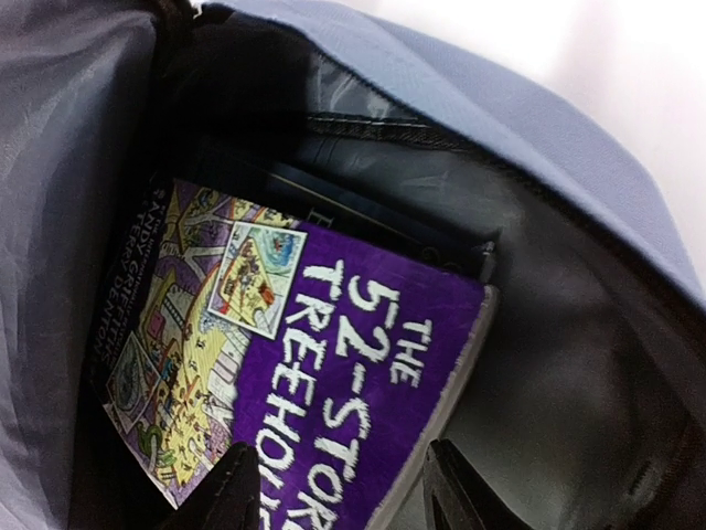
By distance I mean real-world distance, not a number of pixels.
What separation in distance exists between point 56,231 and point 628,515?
225 mm

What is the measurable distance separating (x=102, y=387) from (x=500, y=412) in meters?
0.201

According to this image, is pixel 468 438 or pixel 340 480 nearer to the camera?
pixel 340 480

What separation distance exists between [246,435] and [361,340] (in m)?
0.056

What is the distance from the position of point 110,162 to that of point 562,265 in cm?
16.9

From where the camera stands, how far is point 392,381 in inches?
4.28

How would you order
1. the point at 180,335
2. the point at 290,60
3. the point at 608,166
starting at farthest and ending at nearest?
the point at 290,60
the point at 180,335
the point at 608,166

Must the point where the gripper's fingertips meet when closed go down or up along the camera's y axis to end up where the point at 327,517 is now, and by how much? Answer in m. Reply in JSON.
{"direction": "down", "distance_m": 0.032}

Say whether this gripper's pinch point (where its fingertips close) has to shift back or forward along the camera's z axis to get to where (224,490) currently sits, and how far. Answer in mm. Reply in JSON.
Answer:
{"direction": "back", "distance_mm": 29}

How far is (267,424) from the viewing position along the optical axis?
0.122 meters

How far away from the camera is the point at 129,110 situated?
122 millimetres

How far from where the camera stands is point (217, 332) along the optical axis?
0.141 meters

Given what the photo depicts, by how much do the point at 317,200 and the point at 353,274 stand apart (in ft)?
0.161

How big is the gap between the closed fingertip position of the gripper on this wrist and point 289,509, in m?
0.043

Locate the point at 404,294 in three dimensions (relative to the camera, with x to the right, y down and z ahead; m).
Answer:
(0.018, 0.008, 0.113)

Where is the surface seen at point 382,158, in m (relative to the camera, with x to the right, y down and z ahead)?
(0.017, -0.048, 0.165)

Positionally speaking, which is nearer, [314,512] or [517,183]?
[314,512]

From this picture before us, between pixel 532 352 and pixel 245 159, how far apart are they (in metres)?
0.151

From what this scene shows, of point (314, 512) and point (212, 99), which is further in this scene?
point (212, 99)

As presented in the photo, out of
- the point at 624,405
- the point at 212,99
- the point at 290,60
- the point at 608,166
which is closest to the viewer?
the point at 624,405

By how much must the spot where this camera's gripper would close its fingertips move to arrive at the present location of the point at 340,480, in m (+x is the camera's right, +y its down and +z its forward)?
(-0.004, 0.017, 0.014)

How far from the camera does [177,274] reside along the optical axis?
163mm

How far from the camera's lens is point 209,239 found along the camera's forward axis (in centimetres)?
15.6

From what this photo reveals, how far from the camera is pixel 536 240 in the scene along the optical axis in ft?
0.404

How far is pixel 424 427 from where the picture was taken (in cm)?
10.2

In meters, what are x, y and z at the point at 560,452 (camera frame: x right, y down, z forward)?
(0.077, 0.066, 0.109)

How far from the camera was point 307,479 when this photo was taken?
4.41 inches
